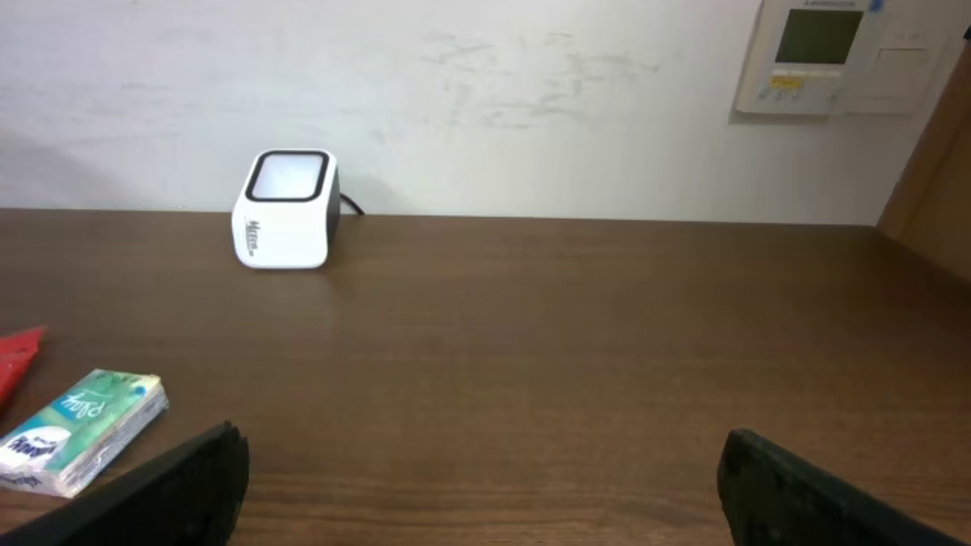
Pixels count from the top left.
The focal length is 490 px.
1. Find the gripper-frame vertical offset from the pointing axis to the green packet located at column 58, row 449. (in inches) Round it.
5 in down.
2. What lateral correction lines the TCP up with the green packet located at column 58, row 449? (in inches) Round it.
9 in to the left.
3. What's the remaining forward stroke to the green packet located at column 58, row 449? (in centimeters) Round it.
About 12 cm.
